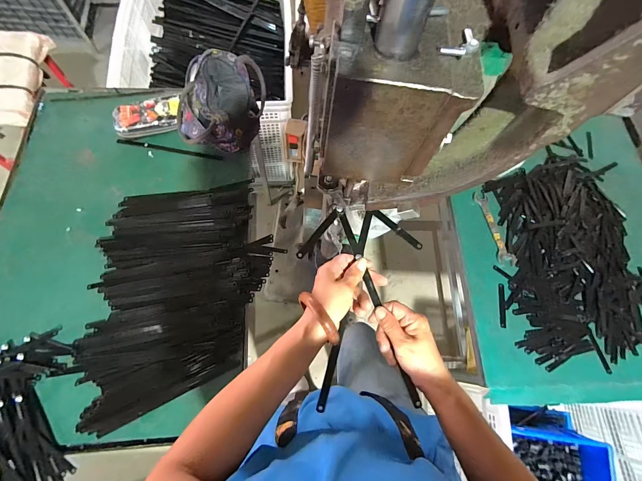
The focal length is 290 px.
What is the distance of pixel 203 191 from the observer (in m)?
0.833

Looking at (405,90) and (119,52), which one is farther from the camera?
(119,52)

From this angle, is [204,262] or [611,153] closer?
[204,262]

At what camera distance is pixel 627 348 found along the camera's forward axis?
2.215ft

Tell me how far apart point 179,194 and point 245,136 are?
0.248 meters

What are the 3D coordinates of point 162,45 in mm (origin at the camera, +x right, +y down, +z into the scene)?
(-809, -997, 1492)

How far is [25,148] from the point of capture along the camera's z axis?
83.7cm

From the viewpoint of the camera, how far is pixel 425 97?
7.97 inches

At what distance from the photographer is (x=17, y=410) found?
0.599 meters

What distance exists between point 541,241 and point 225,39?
5.757 feet

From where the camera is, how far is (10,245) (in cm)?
73.6

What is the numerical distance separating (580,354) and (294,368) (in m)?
0.691

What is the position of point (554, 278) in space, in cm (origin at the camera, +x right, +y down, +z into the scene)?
(57.4, 9.3, 71.8)

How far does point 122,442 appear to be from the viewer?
0.622 m

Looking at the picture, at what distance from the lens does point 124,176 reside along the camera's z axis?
2.704 feet

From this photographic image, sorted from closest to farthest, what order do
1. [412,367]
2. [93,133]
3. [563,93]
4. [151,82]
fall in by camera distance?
[563,93], [412,367], [93,133], [151,82]

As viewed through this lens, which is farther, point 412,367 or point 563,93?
point 412,367

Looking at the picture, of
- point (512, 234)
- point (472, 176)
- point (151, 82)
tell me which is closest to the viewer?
point (472, 176)

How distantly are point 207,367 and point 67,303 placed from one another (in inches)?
14.80

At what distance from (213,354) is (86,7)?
8.505 ft

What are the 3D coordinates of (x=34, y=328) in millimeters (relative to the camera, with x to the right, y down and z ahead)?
(-657, 202, 670)

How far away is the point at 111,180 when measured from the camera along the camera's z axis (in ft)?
2.685

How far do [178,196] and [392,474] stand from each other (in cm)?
79.7
